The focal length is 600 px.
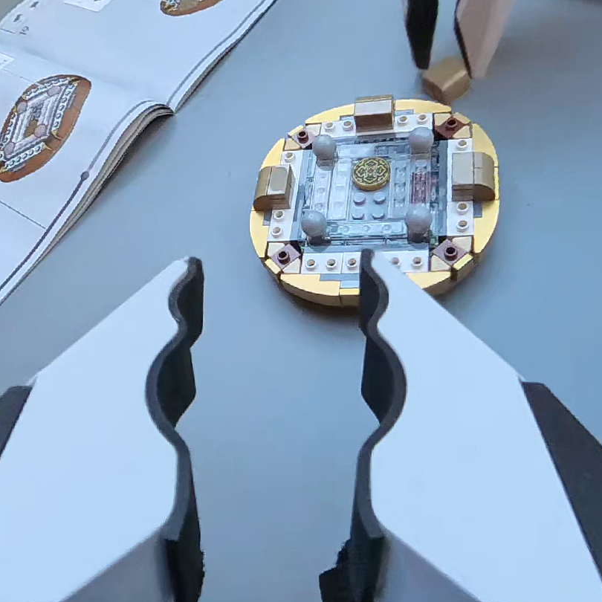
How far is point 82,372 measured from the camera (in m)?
0.10

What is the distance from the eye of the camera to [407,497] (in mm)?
75

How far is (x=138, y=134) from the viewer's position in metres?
0.32

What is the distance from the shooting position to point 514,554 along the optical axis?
0.07 m

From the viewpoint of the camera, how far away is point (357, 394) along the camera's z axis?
22.2 centimetres

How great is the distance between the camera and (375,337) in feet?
0.34

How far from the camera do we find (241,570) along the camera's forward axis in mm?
200

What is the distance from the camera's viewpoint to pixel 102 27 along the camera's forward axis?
374 millimetres

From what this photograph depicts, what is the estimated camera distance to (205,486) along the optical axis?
0.22 meters
